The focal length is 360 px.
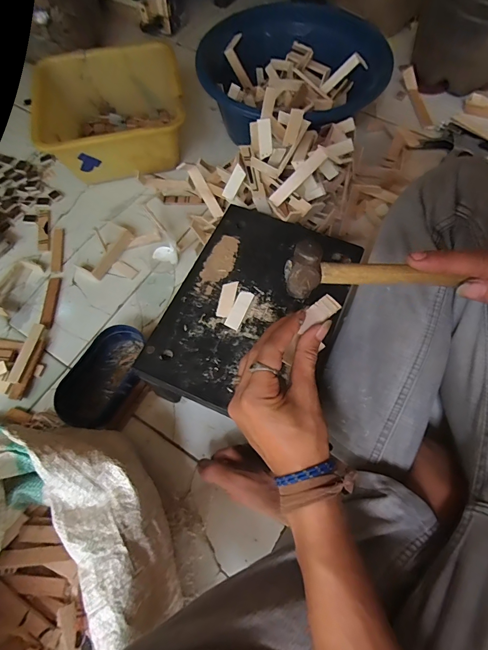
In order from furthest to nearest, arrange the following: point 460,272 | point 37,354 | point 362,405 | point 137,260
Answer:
point 137,260
point 37,354
point 362,405
point 460,272

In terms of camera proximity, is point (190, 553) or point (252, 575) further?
point (190, 553)

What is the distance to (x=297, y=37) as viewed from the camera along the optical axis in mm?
747

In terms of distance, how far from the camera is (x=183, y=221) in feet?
2.231

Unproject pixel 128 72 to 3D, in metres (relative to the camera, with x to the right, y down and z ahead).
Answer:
(-0.235, -0.513, 0.731)

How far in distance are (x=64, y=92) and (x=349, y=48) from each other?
0.576 meters

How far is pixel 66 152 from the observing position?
0.623m

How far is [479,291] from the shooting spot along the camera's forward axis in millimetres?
271

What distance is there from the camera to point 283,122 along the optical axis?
1.832 feet

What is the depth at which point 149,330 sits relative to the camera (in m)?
0.586

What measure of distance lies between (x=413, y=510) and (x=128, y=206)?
0.658 meters

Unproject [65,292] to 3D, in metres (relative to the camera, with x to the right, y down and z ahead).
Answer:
(-0.306, -0.056, 0.618)

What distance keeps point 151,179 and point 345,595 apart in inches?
27.89

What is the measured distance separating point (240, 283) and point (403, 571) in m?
0.342

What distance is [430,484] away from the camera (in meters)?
0.388

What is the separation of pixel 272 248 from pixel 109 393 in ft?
1.046

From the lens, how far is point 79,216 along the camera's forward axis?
2.260 ft

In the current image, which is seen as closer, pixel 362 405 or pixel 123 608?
pixel 123 608

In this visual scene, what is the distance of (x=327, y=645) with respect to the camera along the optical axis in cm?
23.5

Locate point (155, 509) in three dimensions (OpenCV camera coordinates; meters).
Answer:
(-0.099, 0.205, 0.400)

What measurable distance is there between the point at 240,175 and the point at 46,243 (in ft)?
1.265

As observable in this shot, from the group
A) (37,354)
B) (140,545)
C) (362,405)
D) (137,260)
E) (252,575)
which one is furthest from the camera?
(137,260)

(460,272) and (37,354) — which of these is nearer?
(460,272)
